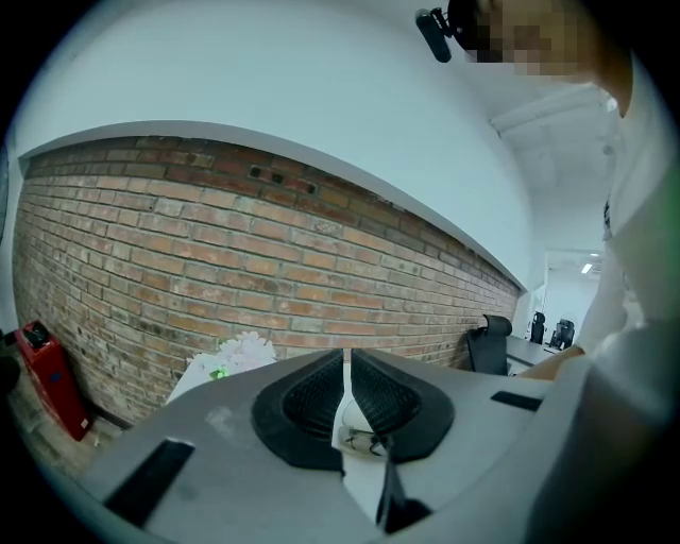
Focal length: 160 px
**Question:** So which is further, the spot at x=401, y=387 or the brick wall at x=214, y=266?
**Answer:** brick wall at x=214, y=266

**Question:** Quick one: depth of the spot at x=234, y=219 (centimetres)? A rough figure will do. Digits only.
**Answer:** 42

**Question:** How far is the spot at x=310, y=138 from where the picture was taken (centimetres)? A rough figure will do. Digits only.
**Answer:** 35

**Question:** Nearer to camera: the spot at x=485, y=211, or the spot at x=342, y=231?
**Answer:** spot at x=342, y=231

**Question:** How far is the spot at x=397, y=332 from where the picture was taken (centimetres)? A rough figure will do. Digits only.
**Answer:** 70

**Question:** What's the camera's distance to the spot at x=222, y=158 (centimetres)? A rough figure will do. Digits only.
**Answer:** 38

